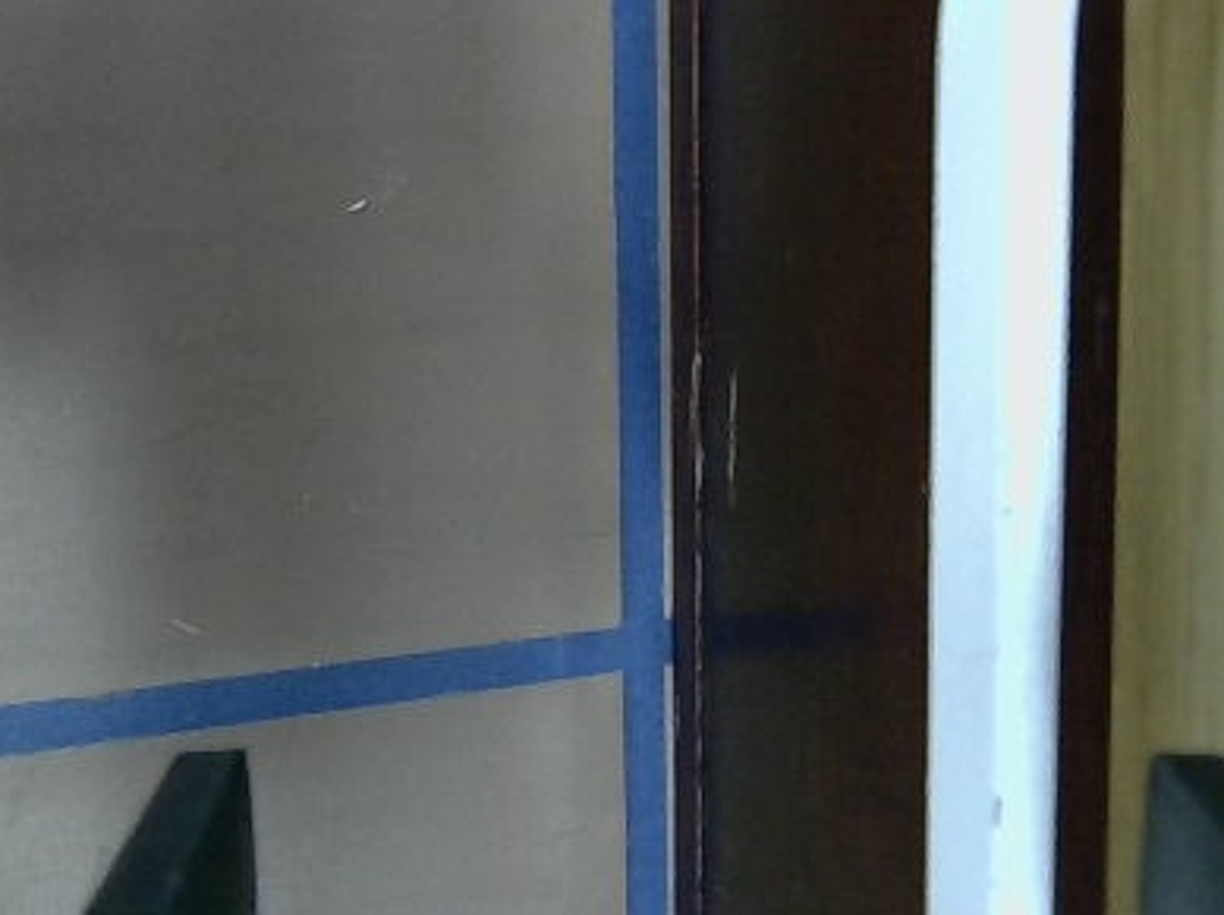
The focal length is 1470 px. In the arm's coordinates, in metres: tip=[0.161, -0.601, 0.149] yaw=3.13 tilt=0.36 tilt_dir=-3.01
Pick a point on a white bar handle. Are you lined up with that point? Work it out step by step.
White bar handle: pixel (1005, 448)
Going straight down, the gripper lands at: (381, 399)
Gap right in the picture: about 0.030 m
Gap up in the picture: about 0.026 m (as if seen from straight overhead; perspective puts the point's pixel below the landing spot)
Picture right, in the arm's axes = (cos(yaw), sin(yaw)) = (cos(3.13), sin(3.13)) = (-1.000, 0.012)
Picture up, in the arm's axes = (-sin(yaw), cos(yaw)) = (-0.012, -1.000)
Move = gap right * picture right + gap up * picture up = 0.030 * (-1.000, 0.012) + 0.026 * (-0.012, -1.000) = (-0.030, -0.026) m
New position = tip + move = (0.161, -0.601) + (-0.030, -0.026) = (0.131, -0.627) m
Length of the move = sqrt((-0.030)^2 + (-0.026)^2) = 0.040 m
Lined up (within 0.02 m)? 0.040 >= 0.02, so no
